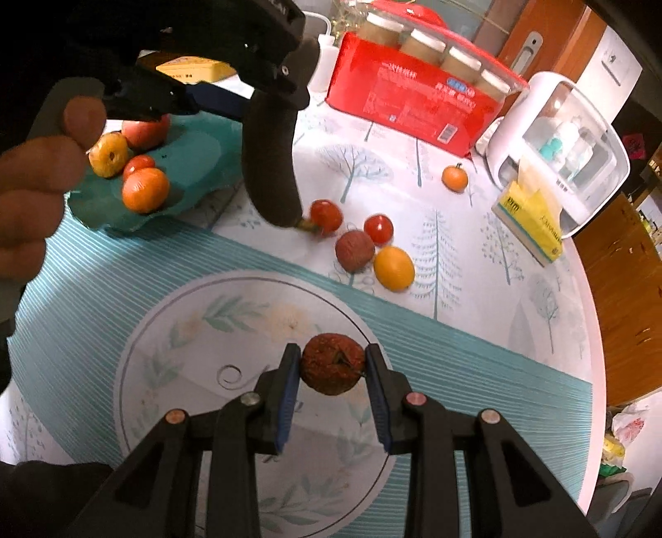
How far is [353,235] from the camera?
191mm

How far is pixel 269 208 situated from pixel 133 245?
0.436 ft

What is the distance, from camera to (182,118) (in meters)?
0.245

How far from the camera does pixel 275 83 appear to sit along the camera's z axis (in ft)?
0.313

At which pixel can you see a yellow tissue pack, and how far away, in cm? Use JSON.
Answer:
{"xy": [534, 224], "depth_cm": 28.4}

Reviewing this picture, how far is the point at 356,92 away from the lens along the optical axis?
321 mm

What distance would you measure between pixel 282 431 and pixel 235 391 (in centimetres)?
9.1

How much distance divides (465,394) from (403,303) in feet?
0.322

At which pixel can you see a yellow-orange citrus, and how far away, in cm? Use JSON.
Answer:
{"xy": [394, 268], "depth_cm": 19.0}

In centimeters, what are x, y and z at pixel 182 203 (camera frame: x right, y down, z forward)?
(-12.3, -6.7, 17.4)

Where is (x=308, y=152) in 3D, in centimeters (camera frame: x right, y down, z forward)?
(-2.9, -16.0, 27.6)

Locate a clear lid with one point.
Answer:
[559, 145]

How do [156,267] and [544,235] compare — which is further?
[544,235]

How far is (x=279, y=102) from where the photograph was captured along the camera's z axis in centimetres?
11.6

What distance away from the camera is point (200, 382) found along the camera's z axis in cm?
13.9

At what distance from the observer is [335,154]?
0.937 feet

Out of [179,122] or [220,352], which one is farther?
[179,122]

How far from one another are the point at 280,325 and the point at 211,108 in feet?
0.493

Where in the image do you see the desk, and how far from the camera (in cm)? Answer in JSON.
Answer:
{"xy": [476, 298], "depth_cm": 23.1}

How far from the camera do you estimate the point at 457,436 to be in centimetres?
6.1

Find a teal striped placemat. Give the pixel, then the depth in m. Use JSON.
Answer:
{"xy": [476, 364], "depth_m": 0.194}

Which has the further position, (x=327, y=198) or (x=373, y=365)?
(x=327, y=198)

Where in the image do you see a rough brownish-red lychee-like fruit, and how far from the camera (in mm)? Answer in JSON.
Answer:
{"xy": [355, 251], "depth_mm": 187}
